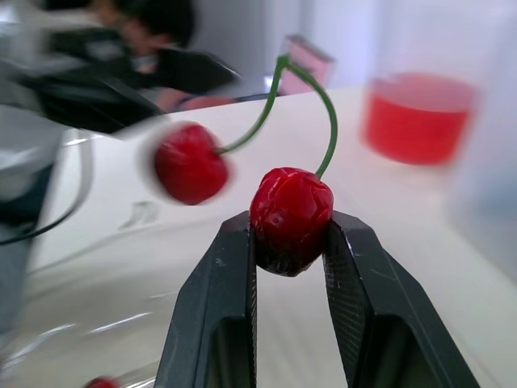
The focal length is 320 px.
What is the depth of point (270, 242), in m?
0.083
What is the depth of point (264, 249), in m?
0.084
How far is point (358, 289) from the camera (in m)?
0.063
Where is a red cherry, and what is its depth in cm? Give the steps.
Location: (292, 205)
Edge pixels: (274, 273), (302, 170)
Span in pixels = √((302 − 274)² + (273 − 170)²) = 107 px
Physical span ≈ 2.9 cm
Depth = focal length × physical span / span in pixels = 320 × 2.9 / 107 = 8.7 cm
